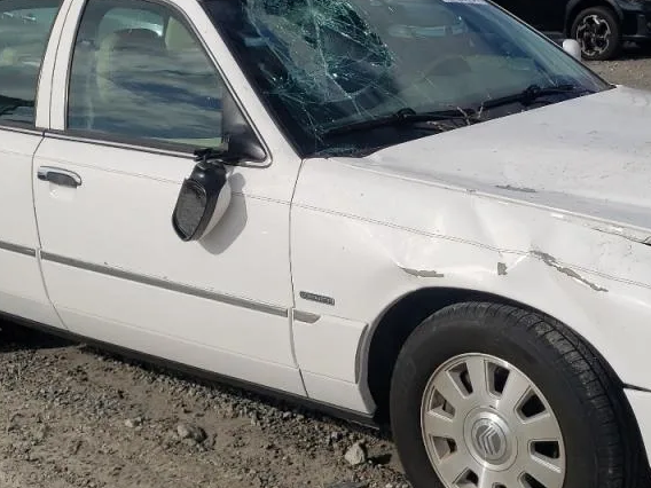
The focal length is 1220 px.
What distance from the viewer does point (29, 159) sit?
15.2 feet

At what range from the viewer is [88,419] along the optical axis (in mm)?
4813

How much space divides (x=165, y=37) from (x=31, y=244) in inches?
38.3

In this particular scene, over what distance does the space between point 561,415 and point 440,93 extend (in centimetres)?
151

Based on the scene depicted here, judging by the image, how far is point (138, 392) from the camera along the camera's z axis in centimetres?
503

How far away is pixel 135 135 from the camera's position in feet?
14.2

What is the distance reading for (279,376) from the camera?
399 centimetres

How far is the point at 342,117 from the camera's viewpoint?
13.2ft

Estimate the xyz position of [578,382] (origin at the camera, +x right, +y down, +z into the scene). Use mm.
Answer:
(654, 357, 3121)

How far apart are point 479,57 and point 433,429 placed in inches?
65.7

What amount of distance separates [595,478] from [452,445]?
499 millimetres

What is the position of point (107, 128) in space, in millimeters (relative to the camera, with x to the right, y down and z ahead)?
(-780, -411, 4440)

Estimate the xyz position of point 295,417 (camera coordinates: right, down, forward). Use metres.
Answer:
(-0.12, 0.67, 4.68)

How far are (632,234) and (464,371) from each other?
0.63m

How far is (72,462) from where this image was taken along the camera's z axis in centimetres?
445

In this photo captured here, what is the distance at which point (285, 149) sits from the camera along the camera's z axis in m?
3.85

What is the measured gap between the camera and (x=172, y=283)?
13.7 feet

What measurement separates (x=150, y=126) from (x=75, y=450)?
48.8 inches
